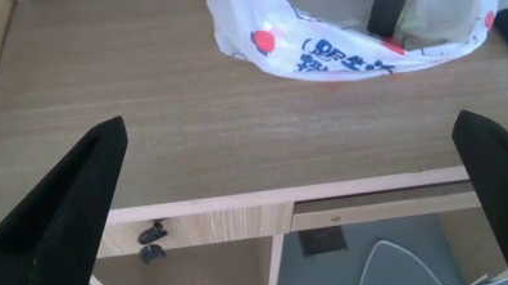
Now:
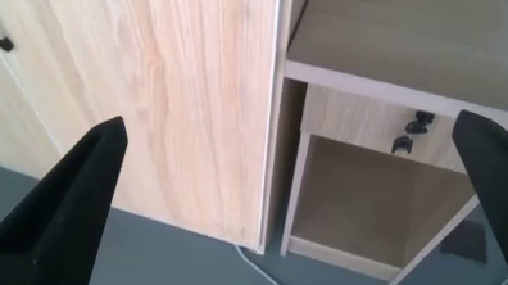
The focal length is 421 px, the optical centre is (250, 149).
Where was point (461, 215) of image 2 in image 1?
[277, 254]
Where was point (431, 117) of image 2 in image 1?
[163, 221]
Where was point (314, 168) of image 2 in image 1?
hidden
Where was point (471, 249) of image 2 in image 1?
[330, 242]
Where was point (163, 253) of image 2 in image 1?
out of view
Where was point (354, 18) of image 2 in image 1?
[39, 133]
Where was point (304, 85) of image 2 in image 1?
hidden
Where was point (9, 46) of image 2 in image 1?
out of view
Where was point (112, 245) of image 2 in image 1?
out of view
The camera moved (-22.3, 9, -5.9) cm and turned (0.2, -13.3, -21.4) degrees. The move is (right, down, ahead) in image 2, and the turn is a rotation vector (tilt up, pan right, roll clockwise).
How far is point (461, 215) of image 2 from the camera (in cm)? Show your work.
In image 1: (277, 254)
Lens distortion: small
Corrected for the turn = (277, 254) rotated by (-0.2, 13.3, 21.4) degrees = (333, 280)
Disparity in x = 333 − 461 = -128 px
Pixels from centre = 333 − 250 = 83 px
Depth = (focal length × move right − pixels from centre × move ahead) / disparity = (421 × (-22.3) − 83 × (-5.9)) / (-128) = (-9388.3 − (-489.7)) / (-128) = -8898.6 / (-128) = 69.5 cm
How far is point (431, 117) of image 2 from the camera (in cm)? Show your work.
In image 1: (163, 221)
Lens distortion: small
Corrected for the turn = (163, 221) rotated by (-0.2, 13.3, 21.4) degrees = (240, 203)
Disparity in x = 240 − 431 = -191 px
Pixels from centre = 240 − 250 = -10 px
Depth = (focal length × move right − pixels from centre × move ahead) / disparity = (421 × (-22.3) − (-10) × (-5.9)) / (-191) = (-9388.3 − 59) / (-191) = -9447.3 / (-191) = 49.5 cm
